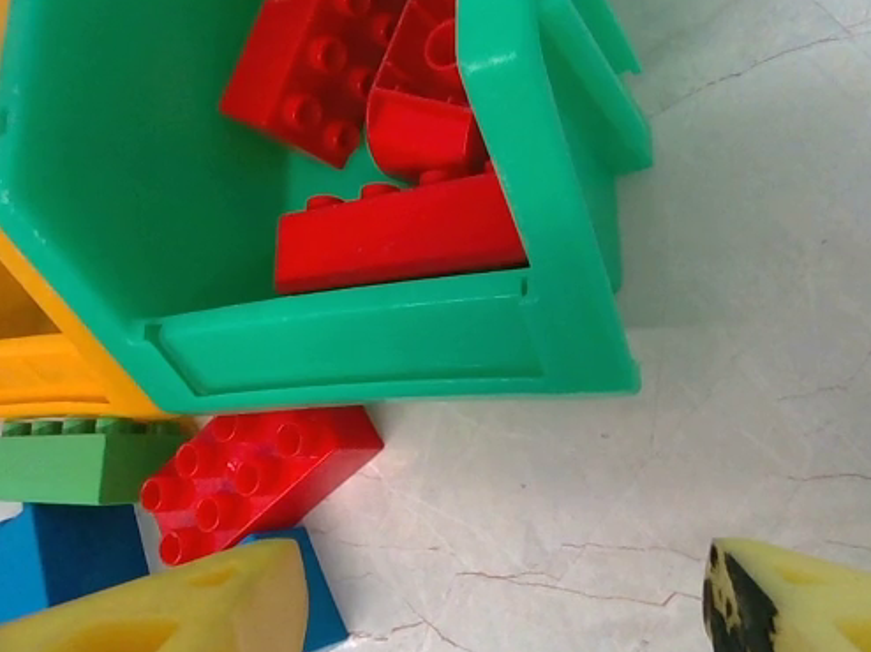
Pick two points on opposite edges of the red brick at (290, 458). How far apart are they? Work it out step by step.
Physical span ≈ 6.7 cm
Edge pixels: (145, 508), (375, 429)
Apparent span = √((375 − 145)² + (508 − 429)²) = 243 px
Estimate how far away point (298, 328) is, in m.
0.142
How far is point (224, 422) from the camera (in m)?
0.180
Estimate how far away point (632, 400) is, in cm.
15.3
